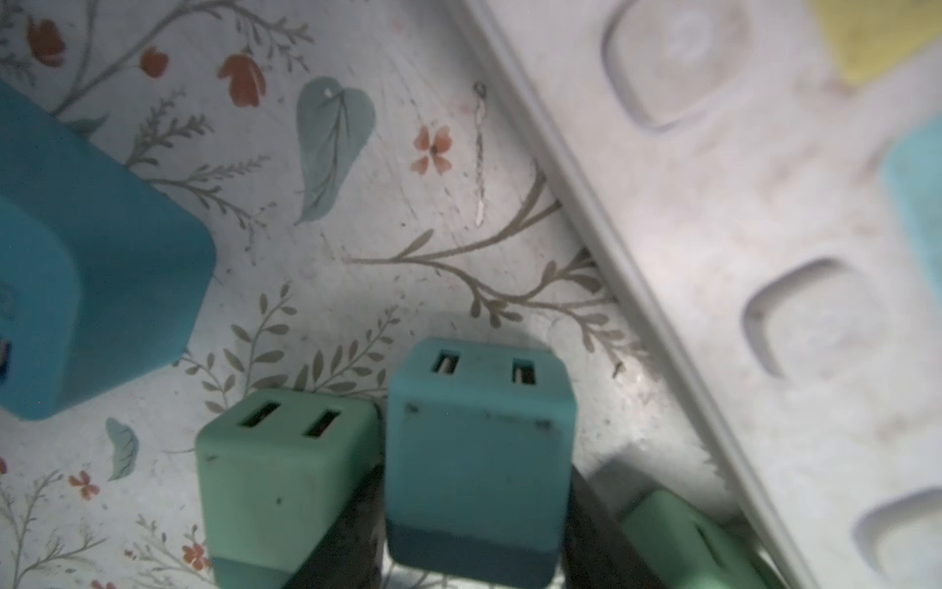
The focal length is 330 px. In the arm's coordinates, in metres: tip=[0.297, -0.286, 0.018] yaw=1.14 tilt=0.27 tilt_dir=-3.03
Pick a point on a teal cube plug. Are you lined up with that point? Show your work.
Teal cube plug: pixel (480, 449)
Where the gripper would land: (469, 485)
Error right in the image ≈ 0.005 m
Error up in the image ≈ 0.027 m
Image right, in the arm's axes = (cos(yaw), sin(yaw)) = (cos(1.14), sin(1.14)) = (0.418, 0.909)
Image up, in the arm's axes = (-sin(yaw), cos(yaw)) = (-0.909, 0.418)
Move = error right × image right + error up × image up = 0.005 × (0.418, 0.909) + 0.027 × (-0.909, 0.418) = (-0.022, 0.016) m
Goal = tip + move = (0.297, -0.286) + (-0.022, 0.016) = (0.275, -0.270) m
Distance to move = √((-0.022)² + 0.016²) = 0.027 m
Lined up (within 0.02 m)? 0.027 ≥ 0.02, so no
